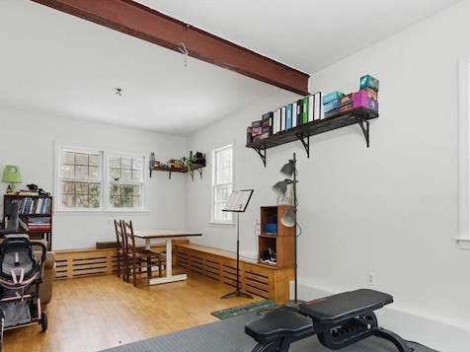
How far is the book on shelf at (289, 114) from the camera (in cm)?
362.5
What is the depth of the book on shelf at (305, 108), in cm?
338.3
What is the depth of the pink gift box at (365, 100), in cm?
288.3
